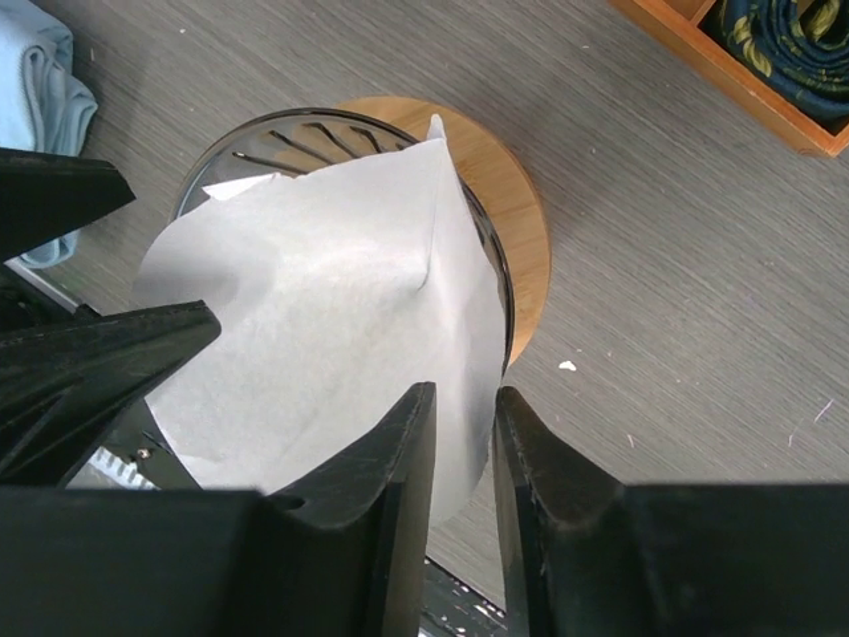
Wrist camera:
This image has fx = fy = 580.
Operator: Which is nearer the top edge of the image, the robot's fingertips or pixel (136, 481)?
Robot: the robot's fingertips
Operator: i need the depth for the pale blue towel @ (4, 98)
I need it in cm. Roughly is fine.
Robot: 32
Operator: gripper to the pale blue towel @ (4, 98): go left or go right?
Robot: left
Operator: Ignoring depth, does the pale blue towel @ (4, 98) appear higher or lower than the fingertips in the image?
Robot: higher
